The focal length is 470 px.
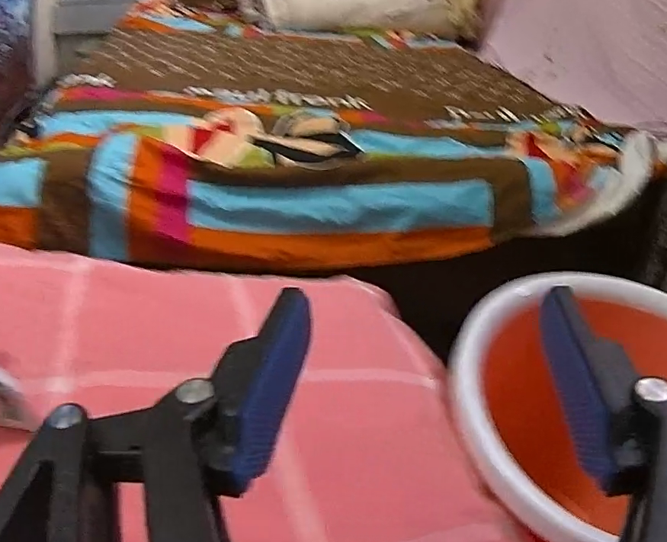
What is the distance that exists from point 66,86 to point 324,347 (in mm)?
914

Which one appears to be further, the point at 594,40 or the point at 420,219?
the point at 594,40

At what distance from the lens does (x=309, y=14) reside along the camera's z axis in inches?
63.68

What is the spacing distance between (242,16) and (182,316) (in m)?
1.85

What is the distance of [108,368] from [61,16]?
6.709 ft

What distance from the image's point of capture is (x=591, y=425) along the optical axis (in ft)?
0.24

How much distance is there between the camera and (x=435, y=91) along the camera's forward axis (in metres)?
1.12

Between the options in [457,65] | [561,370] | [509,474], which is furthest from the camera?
[457,65]

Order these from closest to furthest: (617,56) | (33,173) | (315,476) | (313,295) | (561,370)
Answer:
1. (561,370)
2. (315,476)
3. (313,295)
4. (33,173)
5. (617,56)

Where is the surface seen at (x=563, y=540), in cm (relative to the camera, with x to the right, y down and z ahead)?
(10.3, 14.1, 18.6)

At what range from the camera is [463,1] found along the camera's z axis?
69.40 inches

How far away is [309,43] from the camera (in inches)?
57.72

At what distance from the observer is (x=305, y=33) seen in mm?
1586

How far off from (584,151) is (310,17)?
1.28 metres

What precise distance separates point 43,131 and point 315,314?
681mm

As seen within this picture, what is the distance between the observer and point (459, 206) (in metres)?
0.60

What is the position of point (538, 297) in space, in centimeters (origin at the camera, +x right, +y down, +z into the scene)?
(16.4, 2.6, 35.5)

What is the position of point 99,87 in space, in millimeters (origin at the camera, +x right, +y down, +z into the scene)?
(-504, -348, 837)

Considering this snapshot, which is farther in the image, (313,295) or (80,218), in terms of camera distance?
(80,218)

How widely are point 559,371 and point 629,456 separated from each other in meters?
0.03

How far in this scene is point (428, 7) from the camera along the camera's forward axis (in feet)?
5.74

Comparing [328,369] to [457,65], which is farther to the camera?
[457,65]

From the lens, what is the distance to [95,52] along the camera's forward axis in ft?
3.63
